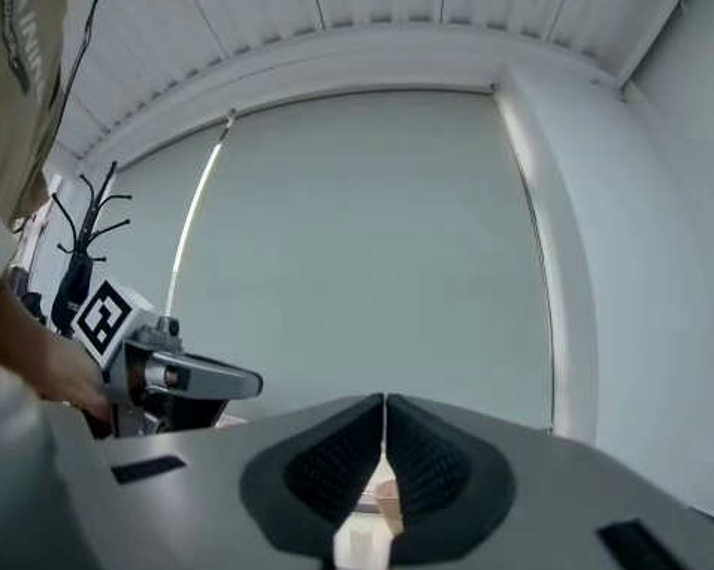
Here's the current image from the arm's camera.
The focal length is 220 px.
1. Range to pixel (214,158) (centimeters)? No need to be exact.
Roughly 122cm.
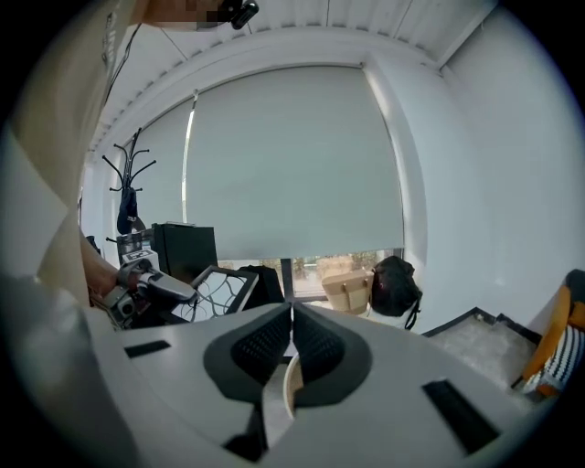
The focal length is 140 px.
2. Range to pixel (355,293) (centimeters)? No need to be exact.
Roughly 78cm.
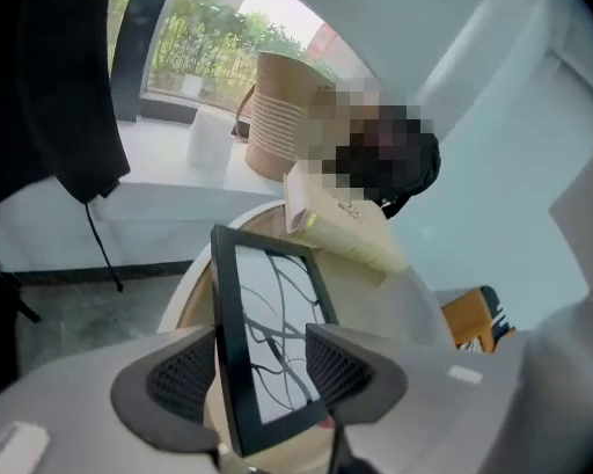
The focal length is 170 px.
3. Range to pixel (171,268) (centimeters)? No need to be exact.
Roughly 45cm.
